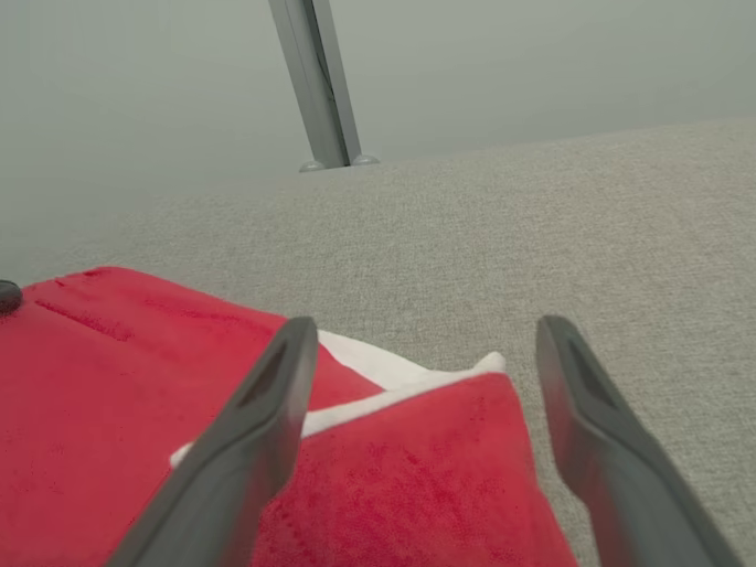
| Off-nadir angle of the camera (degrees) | 56 |
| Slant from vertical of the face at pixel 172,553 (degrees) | 65 |
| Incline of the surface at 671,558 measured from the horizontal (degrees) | 11 |
